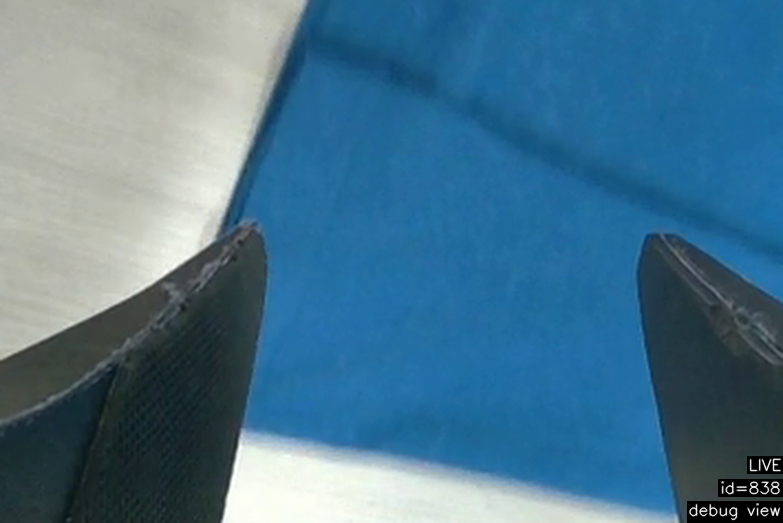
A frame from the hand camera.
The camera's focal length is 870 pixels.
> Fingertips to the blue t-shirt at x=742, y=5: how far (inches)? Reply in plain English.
Right now, the blue t-shirt at x=742, y=5 is 7.6 inches from the gripper tips.
